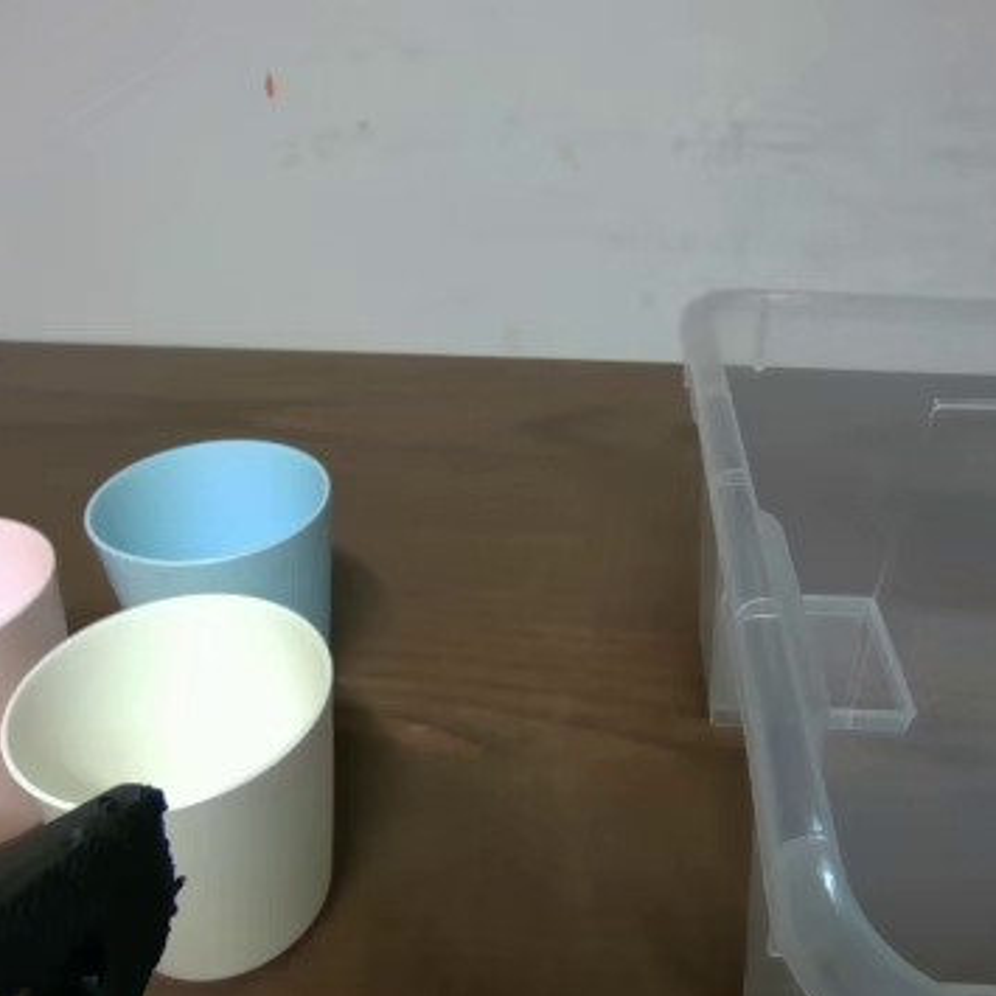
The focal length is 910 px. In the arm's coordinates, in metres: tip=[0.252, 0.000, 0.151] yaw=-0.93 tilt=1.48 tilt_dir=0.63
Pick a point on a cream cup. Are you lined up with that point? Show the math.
Cream cup: pixel (175, 744)
Where the gripper would land if lowered vertically: below the image
Error right in the image ≈ -0.114 m
Error up in the image ≈ 0.127 m
Image right, in the arm's axes = (cos(yaw), sin(yaw)) = (cos(-0.93), sin(-0.93)) = (0.598, -0.802)
Image up, in the arm's axes = (-sin(yaw), cos(yaw)) = (0.802, 0.598)
Move = error right * image right + error up * image up = -0.114 * (0.598, -0.802) + 0.127 * (0.802, 0.598) = (0.034, 0.167) m
Goal = tip + move = (0.252, 0.000) + (0.034, 0.167) = (0.286, 0.167) m
Length of the move = sqrt(0.034^2 + 0.167^2) = 0.170 m
Lined up (within 0.02 m)? 0.170 >= 0.02, so no
